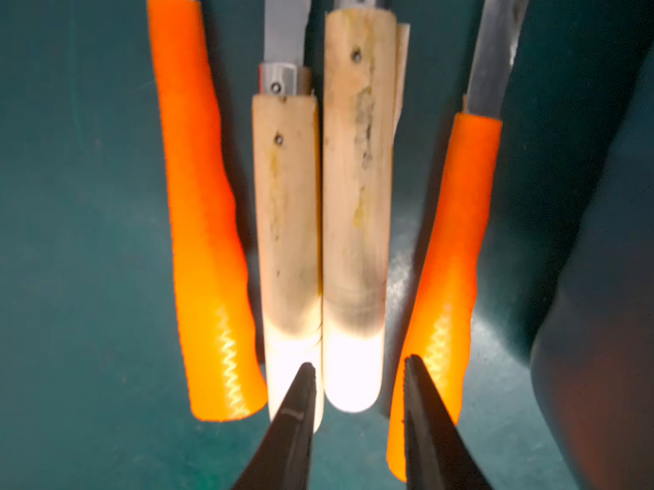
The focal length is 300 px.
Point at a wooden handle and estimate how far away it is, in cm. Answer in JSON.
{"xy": [286, 150], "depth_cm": 8.7}
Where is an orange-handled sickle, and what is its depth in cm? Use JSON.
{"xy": [226, 387], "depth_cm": 11.8}
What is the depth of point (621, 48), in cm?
9.4
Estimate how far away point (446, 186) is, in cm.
10.3
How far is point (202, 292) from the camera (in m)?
0.109
